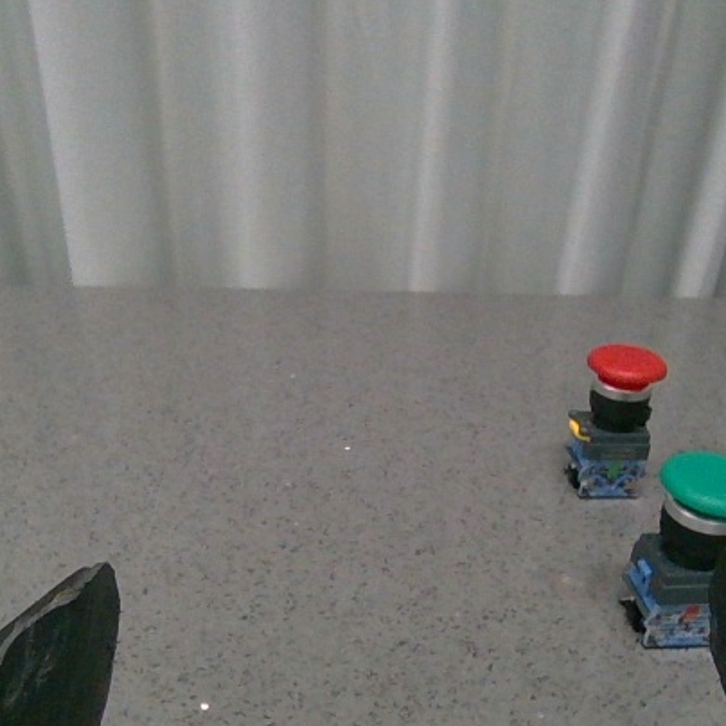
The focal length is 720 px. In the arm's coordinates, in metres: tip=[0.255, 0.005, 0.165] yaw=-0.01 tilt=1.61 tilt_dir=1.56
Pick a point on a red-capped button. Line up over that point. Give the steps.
Red-capped button: pixel (615, 419)
Where the gripper would land: below the picture
Gap right in the picture ≈ 0.133 m
Gap up in the picture ≈ 0.241 m
Picture right, in the arm's axes = (cos(yaw), sin(yaw)) = (cos(-0.01), sin(-0.01)) = (1.000, -0.010)
Picture up, in the arm's axes = (-sin(yaw), cos(yaw)) = (0.010, 1.000)
Move = gap right × picture right + gap up × picture up = 0.133 × (1.000, -0.010) + 0.241 × (0.010, 1.000) = (0.135, 0.240) m
New position = tip + move = (0.255, 0.005) + (0.135, 0.240) = (0.390, 0.245) m
Distance to move = √(0.135² + 0.240²) = 0.275 m
Lined up already (within 0.02 m)? 0.275 ≥ 0.02, so no
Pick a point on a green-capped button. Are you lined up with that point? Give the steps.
Green-capped button: pixel (698, 547)
Where the gripper would land: below the picture
Gap right in the picture ≈ 0.128 m
Gap up in the picture ≈ 0.135 m
Picture right, in the arm's axes = (cos(yaw), sin(yaw)) = (cos(-0.01), sin(-0.01)) = (1.000, -0.010)
Picture up, in the arm's axes = (-sin(yaw), cos(yaw)) = (0.010, 1.000)
Move = gap right × picture right + gap up × picture up = 0.128 × (1.000, -0.010) + 0.135 × (0.010, 1.000) = (0.129, 0.134) m
New position = tip + move = (0.255, 0.005) + (0.129, 0.134) = (0.384, 0.139) m
Distance to move = √(0.129² + 0.134²) = 0.186 m
Lined up (within 0.02 m)? 0.186 ≥ 0.02, so no
